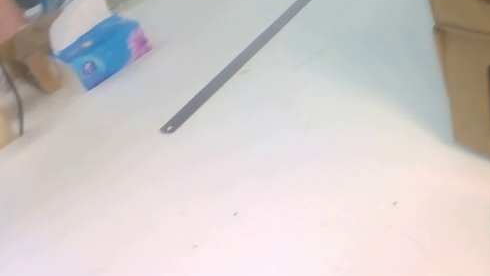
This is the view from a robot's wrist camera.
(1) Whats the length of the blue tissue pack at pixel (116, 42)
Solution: The physical length of the blue tissue pack at pixel (116, 42) comes to roughly 12.8 cm.
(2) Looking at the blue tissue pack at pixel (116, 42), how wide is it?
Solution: The physical width of the blue tissue pack at pixel (116, 42) comes out to 8.1 cm.
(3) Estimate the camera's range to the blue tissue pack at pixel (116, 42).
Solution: The distance between the lens and the blue tissue pack at pixel (116, 42) is 99.9 cm.
